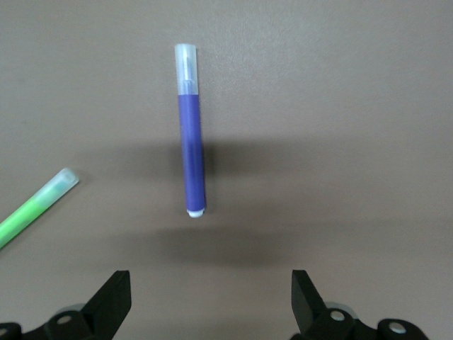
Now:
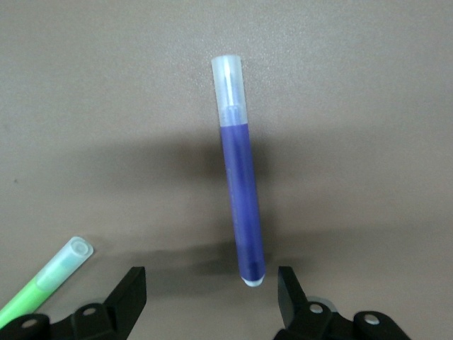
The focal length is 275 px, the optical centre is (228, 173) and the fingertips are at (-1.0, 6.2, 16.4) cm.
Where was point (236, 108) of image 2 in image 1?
[189, 82]
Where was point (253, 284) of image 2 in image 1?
[194, 213]
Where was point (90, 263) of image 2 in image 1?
[76, 190]
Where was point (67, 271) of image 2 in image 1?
[58, 193]
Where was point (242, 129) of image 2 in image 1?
[193, 98]
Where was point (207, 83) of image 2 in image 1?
[171, 62]
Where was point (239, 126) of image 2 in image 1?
[191, 95]
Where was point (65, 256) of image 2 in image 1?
[57, 181]
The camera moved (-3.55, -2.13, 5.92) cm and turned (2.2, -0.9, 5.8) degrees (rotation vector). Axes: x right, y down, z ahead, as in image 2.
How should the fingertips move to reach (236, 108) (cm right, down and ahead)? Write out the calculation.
Match in image 1: (189, 82)
Lens distortion: small
With the camera's turn undone = (189, 82) rotated by (-2.2, 0.9, -5.8) degrees = (185, 98)
Shift in x = 185 - 236 = -51 px
Pixels from centre = 185 - 228 = -43 px
Depth = (focal length * move right - pixels from centre * move ahead) / shift = (275 * (-3.55) - (-43) * 5.92) / (-51) = (-976.25 - (-254.56)) / (-51) = -721.69 / (-51) = 14.2 cm
Right of the camera = (x - centre x) * depth / focal length = (236 - 228) * 14.2 / 275 = 0.4 cm
Down from the camera = (y - centre y) * depth / focal length = (108 - 173) * 14.2 / 275 = -3.4 cm
Offset = (right, down, depth) - fingertips = (0.4, -3.4, 14.2) - (-1.0, 6.2, 16.4) = (1.4, -9.6, -2.2) cm
Between the fingers? no
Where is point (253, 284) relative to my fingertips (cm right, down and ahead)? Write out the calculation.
Match in image 1: (194, 213)
Lens distortion: small
With the camera's turn undone = (194, 213) rotated by (-2.2, 0.9, -5.8) degrees = (203, 227)
Shift in y = 227 - 284 = -57 px
Pixels from centre = 227 - 173 = 54 px
Depth = (focal length * move down - pixels from centre * move ahead) / shift = (275 * (-2.13) - 54 * 5.92) / (-57) = (-585.75 - 319.68) / (-57) = -905.43 / (-57) = 15.9 cm
Right of the camera = (x - centre x) * depth / focal length = (253 - 228) * 15.9 / 275 = 1.4 cm
Down from the camera = (y - centre y) * depth / focal length = (284 - 173) * 15.9 / 275 = 6.4 cm
Offset = (right, down, depth) - fingertips = (1.4, 6.4, 15.9) - (-1.0, 6.2, 16.4) = (2.4, 0.2, -0.5) cm
Between the fingers? maybe
